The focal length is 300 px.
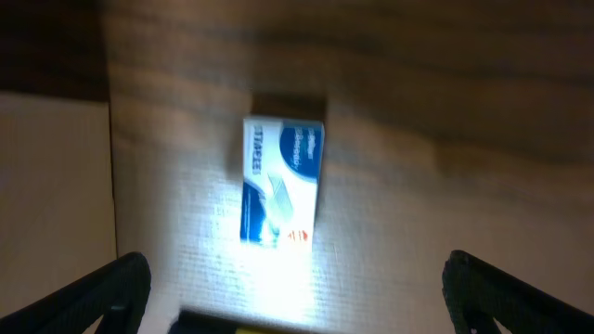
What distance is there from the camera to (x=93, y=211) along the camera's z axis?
0.433 feet

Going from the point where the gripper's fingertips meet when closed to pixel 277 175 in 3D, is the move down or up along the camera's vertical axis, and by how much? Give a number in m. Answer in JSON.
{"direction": "up", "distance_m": 0.031}

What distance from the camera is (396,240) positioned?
13.5 centimetres

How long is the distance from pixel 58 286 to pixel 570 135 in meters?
0.21

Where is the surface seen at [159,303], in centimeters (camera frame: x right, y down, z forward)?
(-7.1, 7.3, 15.8)

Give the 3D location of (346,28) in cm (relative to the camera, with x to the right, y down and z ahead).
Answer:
(2.0, -5.3, 11.5)

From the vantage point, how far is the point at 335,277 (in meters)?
0.14

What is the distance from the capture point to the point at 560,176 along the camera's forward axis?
121mm

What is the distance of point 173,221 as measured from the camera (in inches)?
5.68

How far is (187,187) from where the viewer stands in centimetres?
13.9

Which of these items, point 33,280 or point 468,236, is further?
point 468,236

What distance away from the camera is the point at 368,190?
0.427ft

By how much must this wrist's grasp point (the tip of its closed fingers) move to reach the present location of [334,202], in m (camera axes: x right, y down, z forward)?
(0.018, -0.018, 0.039)

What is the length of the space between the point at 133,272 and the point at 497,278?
3.84 inches

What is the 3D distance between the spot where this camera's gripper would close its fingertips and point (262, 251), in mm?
52

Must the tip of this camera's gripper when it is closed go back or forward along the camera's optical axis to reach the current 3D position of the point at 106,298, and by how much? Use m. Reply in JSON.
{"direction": "back", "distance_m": 0.020}

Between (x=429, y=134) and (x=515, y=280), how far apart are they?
64 millimetres

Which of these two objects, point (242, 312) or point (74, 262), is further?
point (242, 312)

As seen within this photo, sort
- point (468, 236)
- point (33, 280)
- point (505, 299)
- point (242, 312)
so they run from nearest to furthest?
point (505, 299)
point (33, 280)
point (468, 236)
point (242, 312)

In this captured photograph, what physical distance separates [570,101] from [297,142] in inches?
4.13

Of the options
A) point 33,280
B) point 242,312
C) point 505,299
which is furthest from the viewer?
point 242,312

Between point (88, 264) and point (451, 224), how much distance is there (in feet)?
0.53

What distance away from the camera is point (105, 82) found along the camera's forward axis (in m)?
0.13

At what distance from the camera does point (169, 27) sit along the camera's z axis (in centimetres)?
12.1

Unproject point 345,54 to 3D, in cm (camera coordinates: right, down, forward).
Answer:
(2.0, -4.4, 11.7)

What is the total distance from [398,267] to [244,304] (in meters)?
0.08

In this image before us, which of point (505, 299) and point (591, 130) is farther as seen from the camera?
point (591, 130)
